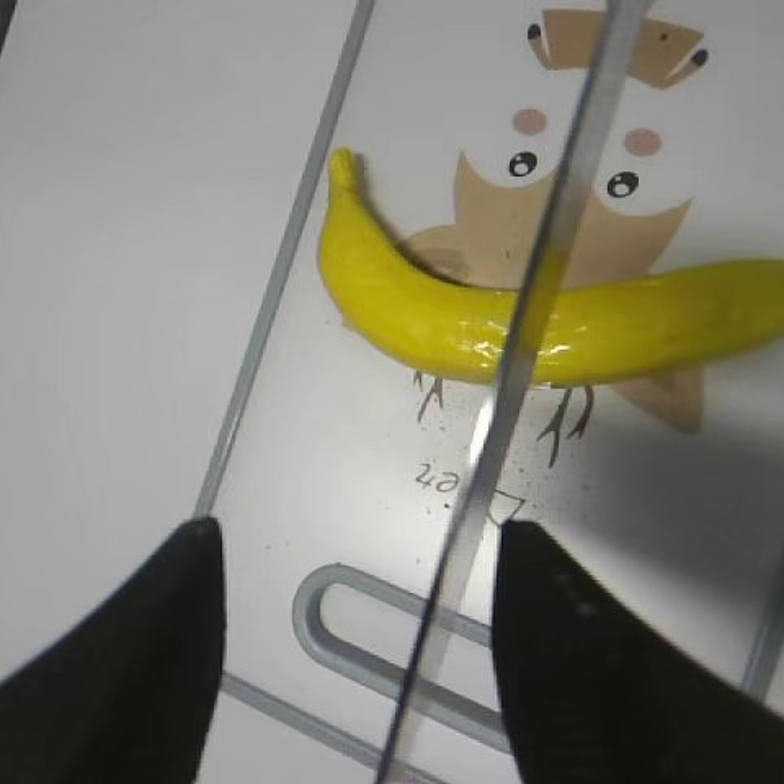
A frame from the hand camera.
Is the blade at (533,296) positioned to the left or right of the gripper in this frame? Right
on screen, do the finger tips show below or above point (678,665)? Above
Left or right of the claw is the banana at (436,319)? Right
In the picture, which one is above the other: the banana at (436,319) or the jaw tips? The banana at (436,319)
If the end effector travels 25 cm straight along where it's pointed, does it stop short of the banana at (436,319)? No
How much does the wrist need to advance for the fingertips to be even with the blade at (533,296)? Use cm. 16 cm
